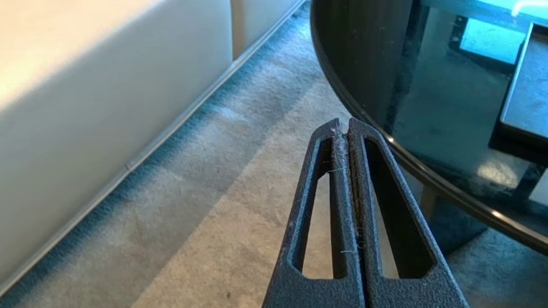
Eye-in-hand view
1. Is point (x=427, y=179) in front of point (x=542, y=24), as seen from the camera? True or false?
true
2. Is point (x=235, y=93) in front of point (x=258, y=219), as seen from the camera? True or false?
false
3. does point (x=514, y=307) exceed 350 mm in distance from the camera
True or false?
true
